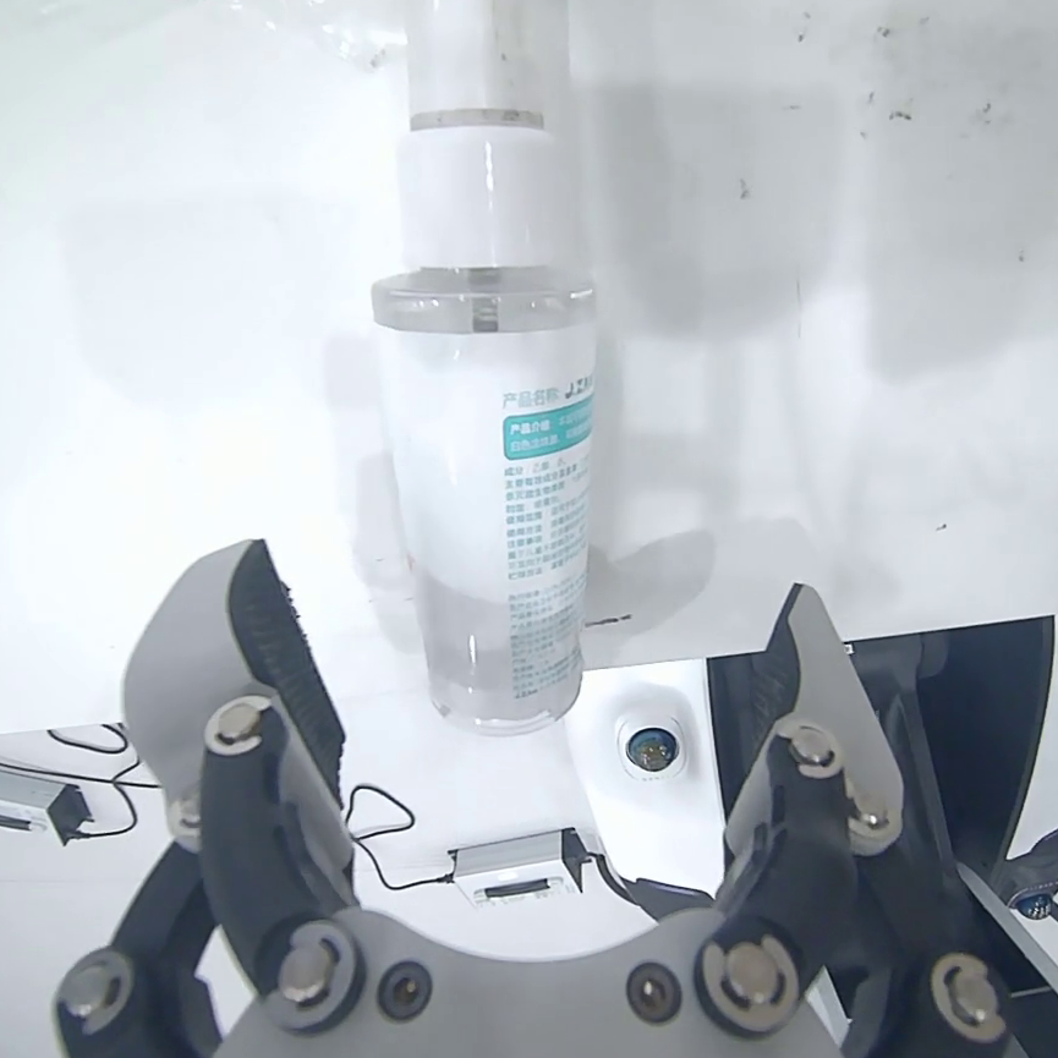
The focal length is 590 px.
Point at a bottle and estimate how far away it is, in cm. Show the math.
Position in the image: (487, 356)
Endpoints: (388, 334), (593, 325)
Size in pixels = sqrt((593 - 388)^2 + (334 - 325)^2) = 205 px
True size: about 3.3 cm
Depth = focal length * true size / size in pixels = 590 * 3.3 / 205 = 9.5 cm
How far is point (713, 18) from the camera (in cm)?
9.3
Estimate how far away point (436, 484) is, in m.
0.103
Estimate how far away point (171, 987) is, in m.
0.063
